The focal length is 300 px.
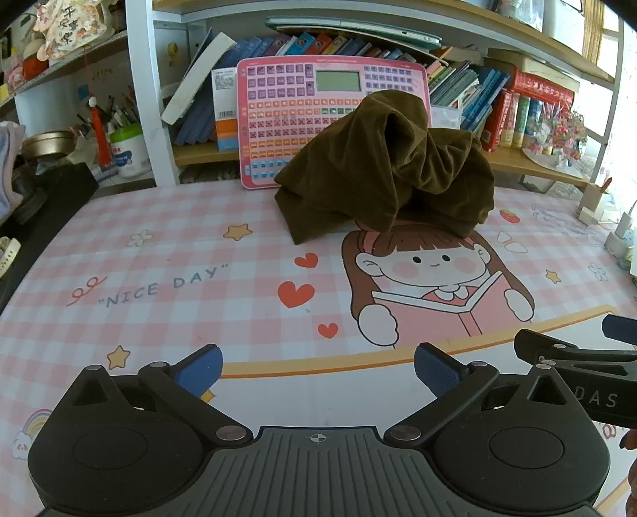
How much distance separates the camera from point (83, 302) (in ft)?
0.842

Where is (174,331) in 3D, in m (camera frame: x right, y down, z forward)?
(-0.127, 0.050, 0.237)

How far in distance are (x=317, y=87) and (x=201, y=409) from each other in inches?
17.83

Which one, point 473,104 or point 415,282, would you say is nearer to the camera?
point 415,282

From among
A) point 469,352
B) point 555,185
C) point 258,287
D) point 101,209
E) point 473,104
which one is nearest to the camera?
point 469,352

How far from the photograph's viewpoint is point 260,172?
1.358 ft

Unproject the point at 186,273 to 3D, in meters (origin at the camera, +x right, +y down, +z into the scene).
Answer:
(-0.139, -0.001, 0.292)

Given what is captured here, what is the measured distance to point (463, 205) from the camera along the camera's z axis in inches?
12.05

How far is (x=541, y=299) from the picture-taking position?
0.264 metres

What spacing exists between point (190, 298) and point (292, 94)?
0.327 meters

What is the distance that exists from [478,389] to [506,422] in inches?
0.72

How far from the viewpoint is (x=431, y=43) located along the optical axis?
0.338m

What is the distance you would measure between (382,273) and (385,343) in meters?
0.085

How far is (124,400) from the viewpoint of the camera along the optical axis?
64 mm

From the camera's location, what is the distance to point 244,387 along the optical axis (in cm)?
20.3

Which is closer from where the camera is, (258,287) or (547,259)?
(258,287)

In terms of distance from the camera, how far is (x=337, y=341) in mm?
234

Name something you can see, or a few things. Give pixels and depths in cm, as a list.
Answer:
- pink toy keyboard [302, 103]: 39.3 cm
- pink cartoon table mat [198, 253]: 31.5 cm
- dark brown garment [389, 171]: 23.1 cm
